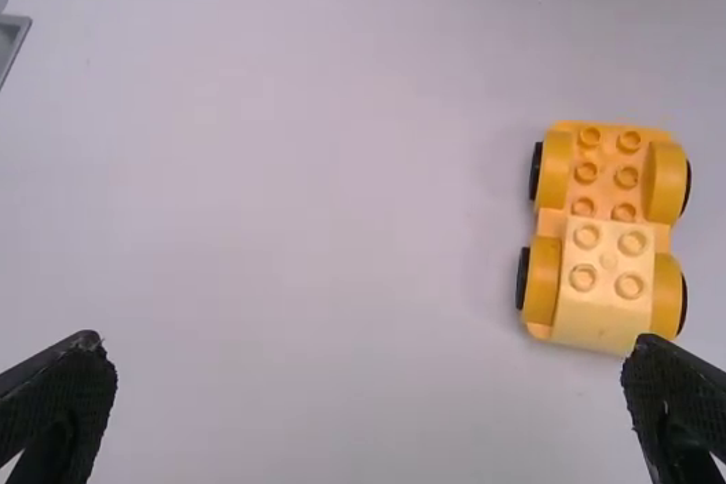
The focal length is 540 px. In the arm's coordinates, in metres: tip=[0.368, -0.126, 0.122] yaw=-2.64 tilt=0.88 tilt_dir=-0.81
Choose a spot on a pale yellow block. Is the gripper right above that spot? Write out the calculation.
Pale yellow block: pixel (606, 270)
Where the gripper would land: (470, 375)
Gap right in the picture ≈ 0.058 m
Gap up in the picture ≈ 0.035 m
Picture right, in the arm's axes = (cos(yaw), sin(yaw)) = (cos(-2.64), sin(-2.64)) = (-0.877, -0.481)
Picture up, in the arm's axes = (-sin(yaw), cos(yaw)) = (0.481, -0.877)
Move = gap right · picture right + gap up · picture up = 0.058 · (-0.877, -0.481) + 0.035 · (0.481, -0.877) = (-0.034, -0.059) m
New position = tip + move = (0.368, -0.126) + (-0.034, -0.059) = (0.334, -0.185) m
Length of the move = √((-0.034)² + (-0.059)²) = 0.068 m
Lined up (within 0.02 m)? 0.068 ≥ 0.02, so no
